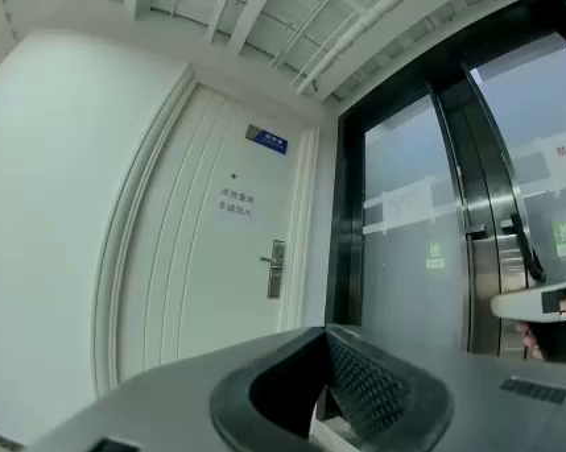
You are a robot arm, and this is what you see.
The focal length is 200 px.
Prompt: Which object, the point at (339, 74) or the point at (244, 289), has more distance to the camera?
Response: the point at (339, 74)

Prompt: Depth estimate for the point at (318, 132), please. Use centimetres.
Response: about 142.8 cm

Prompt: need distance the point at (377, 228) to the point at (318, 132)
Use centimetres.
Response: about 86.2 cm

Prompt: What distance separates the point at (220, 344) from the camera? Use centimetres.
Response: about 92.4 cm

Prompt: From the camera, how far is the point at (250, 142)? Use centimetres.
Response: about 120.8 cm

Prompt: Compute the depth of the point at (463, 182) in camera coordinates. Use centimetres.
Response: about 66.5 cm

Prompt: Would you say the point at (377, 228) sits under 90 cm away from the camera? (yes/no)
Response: no

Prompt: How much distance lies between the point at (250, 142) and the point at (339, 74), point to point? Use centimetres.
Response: about 95.1 cm

